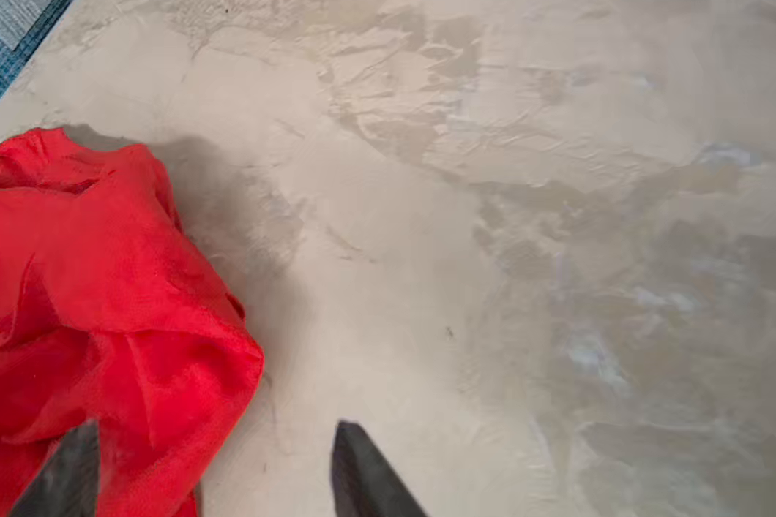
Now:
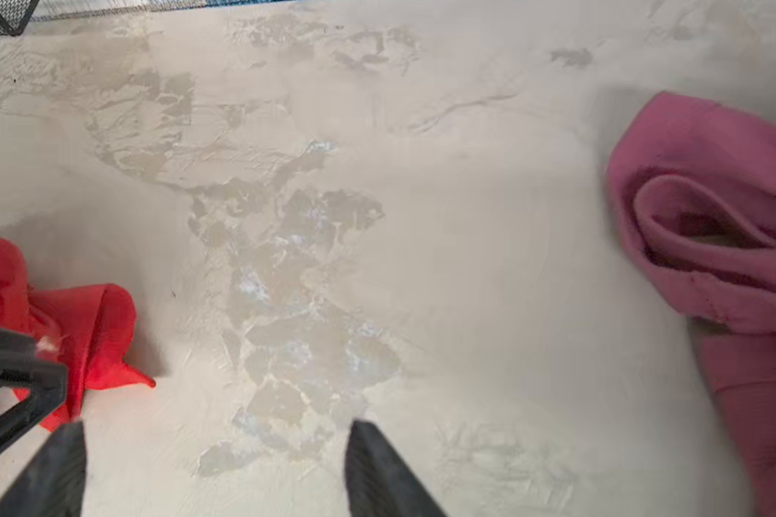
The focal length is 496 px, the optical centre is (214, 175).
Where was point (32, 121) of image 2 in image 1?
[248, 61]
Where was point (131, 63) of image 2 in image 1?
[382, 0]
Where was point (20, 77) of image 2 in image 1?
[234, 7]
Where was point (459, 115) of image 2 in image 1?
out of view
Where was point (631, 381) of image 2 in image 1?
out of view
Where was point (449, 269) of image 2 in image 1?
out of view
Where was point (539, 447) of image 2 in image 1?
out of view
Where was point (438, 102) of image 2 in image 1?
out of view
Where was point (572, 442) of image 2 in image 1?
out of view
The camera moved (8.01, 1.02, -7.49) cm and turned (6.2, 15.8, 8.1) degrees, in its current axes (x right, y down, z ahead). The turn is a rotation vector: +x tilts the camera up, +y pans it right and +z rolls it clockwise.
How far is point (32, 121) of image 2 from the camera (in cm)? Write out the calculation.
Same point in image 1: (248, 61)
Lens distortion: small
Corrected for the turn = (248, 61) rotated by (-6.2, -15.8, -8.1) degrees = (98, 121)
Disparity in x = 98 - 32 = 66 px
Pixels from centre = 98 - 214 = -116 px
Depth = (focal length × move right - pixels from centre × move ahead) / disparity = (496 × 8.01 - (-116) × (-7.49)) / 66 = (3972.96 - 868.84) / 66 = 3104.12 / 66 = 47.0 cm
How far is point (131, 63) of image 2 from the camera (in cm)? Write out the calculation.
Same point in image 1: (382, 0)
Lens distortion: small, but non-square pixels can throw off triangulation
Estimated depth ≈ 46.0 cm
